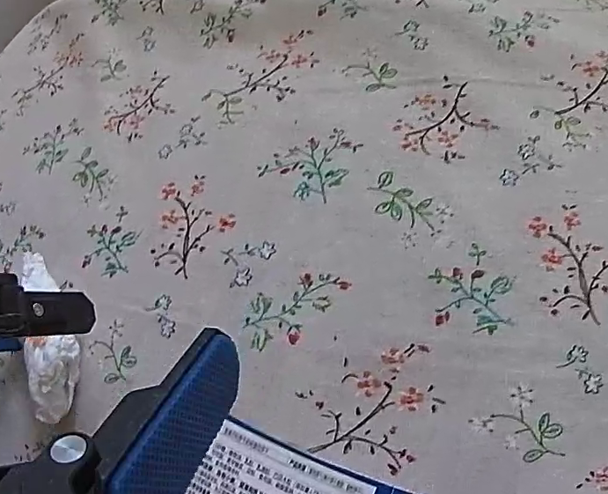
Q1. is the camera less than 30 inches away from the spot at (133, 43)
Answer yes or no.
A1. Yes

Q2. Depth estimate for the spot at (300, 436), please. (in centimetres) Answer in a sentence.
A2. The camera is separated from the spot at (300, 436) by 23.0 centimetres.

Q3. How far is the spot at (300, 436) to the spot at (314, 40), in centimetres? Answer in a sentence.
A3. The spot at (300, 436) and the spot at (314, 40) sit about 24.2 centimetres from each other.

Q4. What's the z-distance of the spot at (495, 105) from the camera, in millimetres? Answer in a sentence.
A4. Seen from the camera, the spot at (495, 105) lies at a depth of 281 millimetres.

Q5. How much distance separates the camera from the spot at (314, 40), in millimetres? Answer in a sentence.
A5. The camera sees the spot at (314, 40) at a depth of 339 millimetres.

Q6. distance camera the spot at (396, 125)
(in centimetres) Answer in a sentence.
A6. The camera is separated from the spot at (396, 125) by 29.3 centimetres.

